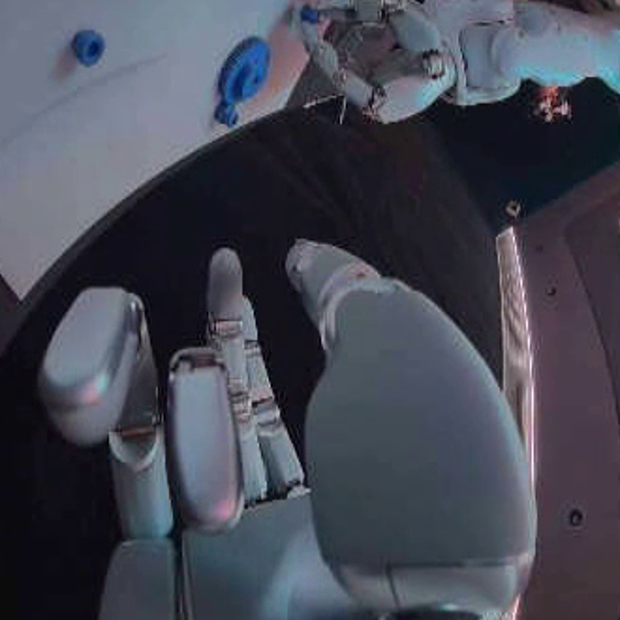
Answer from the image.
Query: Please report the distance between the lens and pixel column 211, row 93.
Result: Approximately 8.1 inches
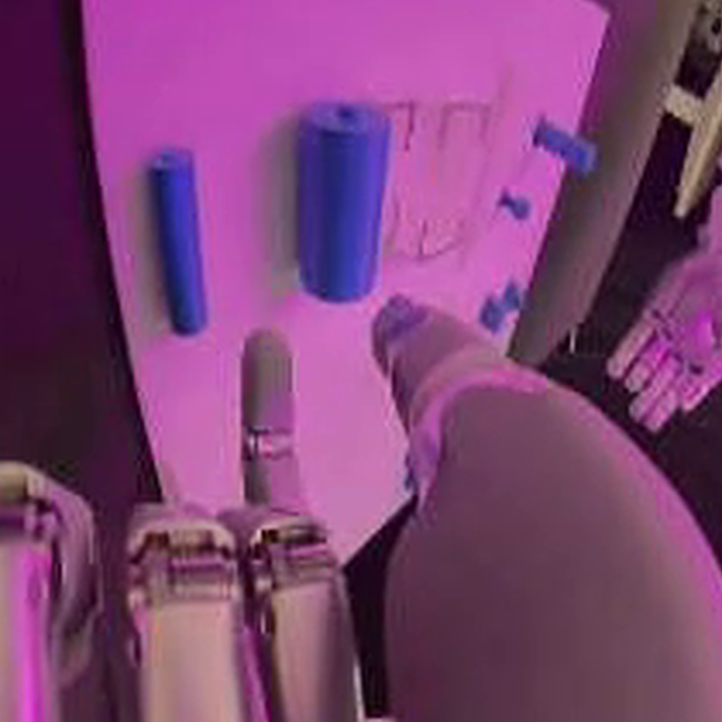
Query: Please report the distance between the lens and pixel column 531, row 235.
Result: Approximately 15.4 inches
